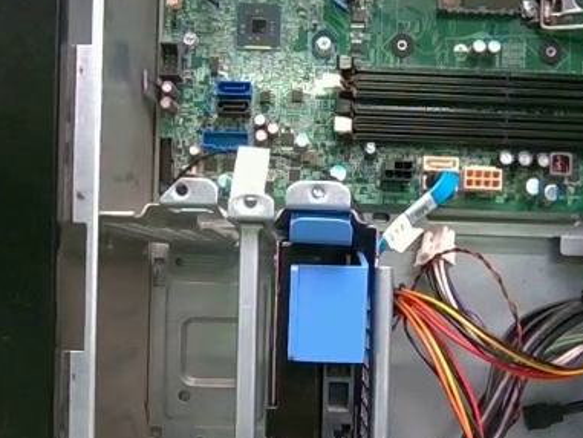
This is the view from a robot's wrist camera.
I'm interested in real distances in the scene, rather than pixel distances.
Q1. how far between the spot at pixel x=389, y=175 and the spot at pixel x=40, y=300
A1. 0.195 m.

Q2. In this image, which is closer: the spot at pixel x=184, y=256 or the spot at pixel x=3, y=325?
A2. The spot at pixel x=3, y=325.

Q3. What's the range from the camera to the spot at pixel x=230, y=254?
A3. 0.320 m.

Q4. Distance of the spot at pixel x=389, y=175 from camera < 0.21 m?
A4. No.

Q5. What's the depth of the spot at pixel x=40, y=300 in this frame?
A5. 0.148 m.

